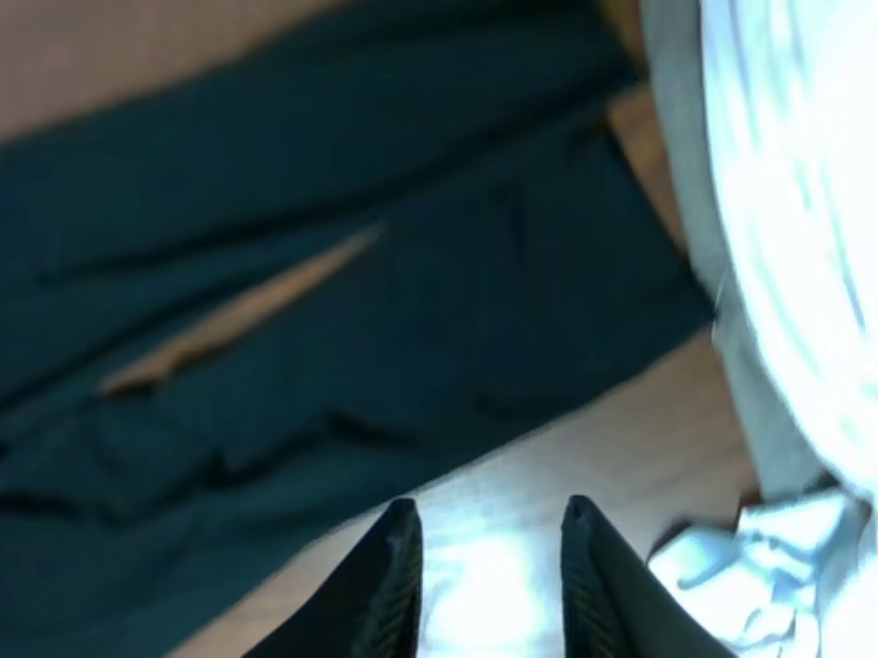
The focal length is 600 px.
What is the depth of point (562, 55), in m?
0.307
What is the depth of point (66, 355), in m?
0.365
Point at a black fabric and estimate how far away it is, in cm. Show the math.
Pixel: (112, 510)
Edge pixels: (163, 91), (336, 522)
Span in pixels = sqrt((336 - 163)**2 + (522 - 91)**2) = 464 px
Real span ~ 27.0 cm
Distance = focal length * real span / span in pixels = 600 * 27.0 / 464 = 34.9 cm
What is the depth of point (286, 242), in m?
0.338
